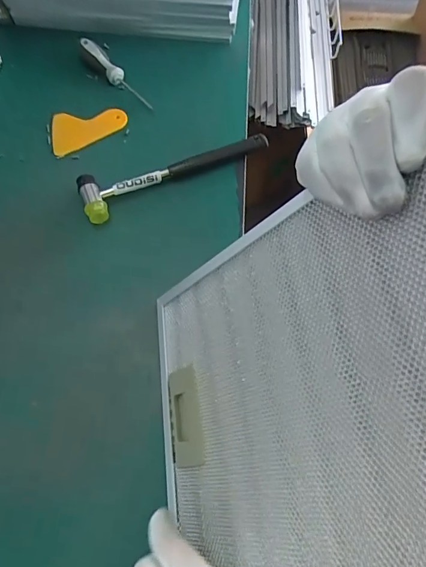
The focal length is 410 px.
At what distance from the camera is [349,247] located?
0.258 metres

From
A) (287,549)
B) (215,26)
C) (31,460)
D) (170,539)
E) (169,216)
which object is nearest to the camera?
(287,549)

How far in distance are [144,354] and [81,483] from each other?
144 millimetres

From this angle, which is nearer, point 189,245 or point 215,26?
point 189,245

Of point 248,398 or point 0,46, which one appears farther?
point 0,46

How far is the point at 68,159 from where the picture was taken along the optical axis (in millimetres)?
536

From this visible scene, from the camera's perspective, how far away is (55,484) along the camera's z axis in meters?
0.415

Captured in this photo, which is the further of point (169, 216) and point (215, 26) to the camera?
point (215, 26)

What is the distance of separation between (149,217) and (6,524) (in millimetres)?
359

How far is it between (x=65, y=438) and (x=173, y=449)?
12.4 cm

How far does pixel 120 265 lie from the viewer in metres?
0.495

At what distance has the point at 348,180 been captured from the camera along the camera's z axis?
9.12 inches

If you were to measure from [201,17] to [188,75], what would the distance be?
129 millimetres

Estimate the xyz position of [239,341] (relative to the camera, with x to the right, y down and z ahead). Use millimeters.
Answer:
(22, 48, 341)

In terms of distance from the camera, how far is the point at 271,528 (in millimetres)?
284

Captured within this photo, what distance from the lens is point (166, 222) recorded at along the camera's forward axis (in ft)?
1.710

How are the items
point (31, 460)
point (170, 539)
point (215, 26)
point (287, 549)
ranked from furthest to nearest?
point (215, 26)
point (31, 460)
point (170, 539)
point (287, 549)

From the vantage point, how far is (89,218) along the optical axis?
1.611ft

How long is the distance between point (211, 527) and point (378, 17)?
131.2 centimetres

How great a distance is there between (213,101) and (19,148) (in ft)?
1.362

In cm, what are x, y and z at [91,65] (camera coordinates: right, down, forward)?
(-17.4, -31.3, 58.4)

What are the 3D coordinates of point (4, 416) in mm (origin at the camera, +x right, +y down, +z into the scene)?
(-220, 141, 428)

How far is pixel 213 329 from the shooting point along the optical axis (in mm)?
369
